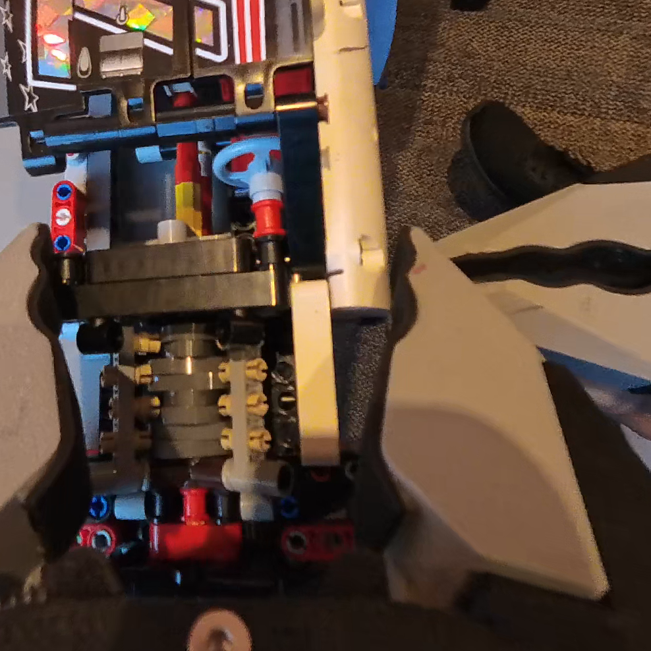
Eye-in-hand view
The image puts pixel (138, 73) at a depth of 0.100 meters.
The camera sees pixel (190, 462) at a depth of 0.125 meters.
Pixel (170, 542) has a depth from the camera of 0.122 meters.
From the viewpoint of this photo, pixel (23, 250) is 0.103 meters away.
